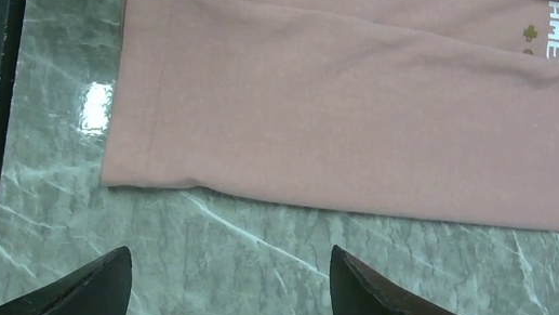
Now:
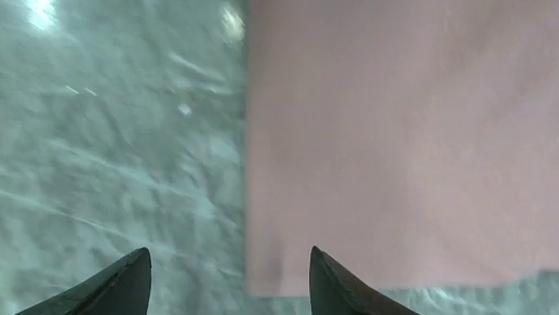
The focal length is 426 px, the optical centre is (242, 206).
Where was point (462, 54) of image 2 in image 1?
out of view
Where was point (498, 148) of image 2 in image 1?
out of view
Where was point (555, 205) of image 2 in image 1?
out of view
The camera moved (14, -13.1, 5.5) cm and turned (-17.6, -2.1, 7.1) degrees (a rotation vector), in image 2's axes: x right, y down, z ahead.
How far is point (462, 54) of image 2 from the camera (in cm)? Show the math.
In image 1: out of view, so can't triangulate
Depth by eye ≈ 19.2 cm
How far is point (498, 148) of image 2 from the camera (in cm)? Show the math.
In image 1: out of view, so can't triangulate
Depth by eye ≈ 20.7 cm
